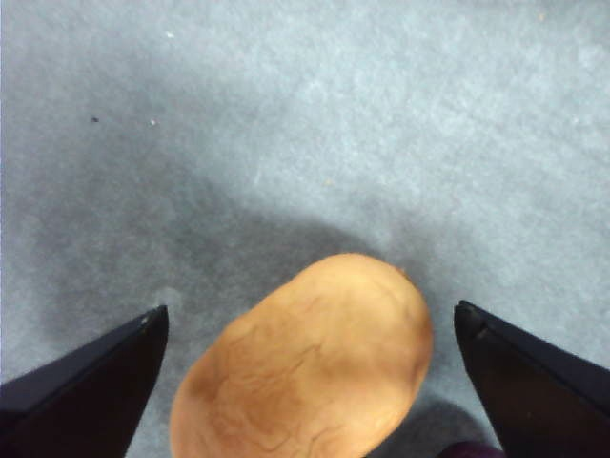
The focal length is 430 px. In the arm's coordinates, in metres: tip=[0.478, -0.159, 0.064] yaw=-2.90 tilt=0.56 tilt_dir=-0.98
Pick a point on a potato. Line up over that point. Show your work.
Potato: pixel (310, 367)
Where the gripper would land: (312, 317)
Error right in the picture ~ 0.003 m
Error up in the picture ~ -0.012 m
Picture right, in the arm's axes = (cos(yaw), sin(yaw)) = (cos(-2.90), sin(-2.90)) = (-0.971, -0.239)
Picture up, in the arm's axes = (-sin(yaw), cos(yaw)) = (0.239, -0.971)
Move = error right * picture right + error up * picture up = 0.003 * (-0.971, -0.239) + (-0.012) * (0.239, -0.971) = (-0.006, 0.011) m
New position = tip + move = (0.478, -0.159) + (-0.006, 0.011) = (0.472, -0.148) m
Distance to move = sqrt((-0.006)**2 + 0.011**2) = 0.013 m
Lined up already (within 0.02 m)? 0.013 < 0.02, so yes
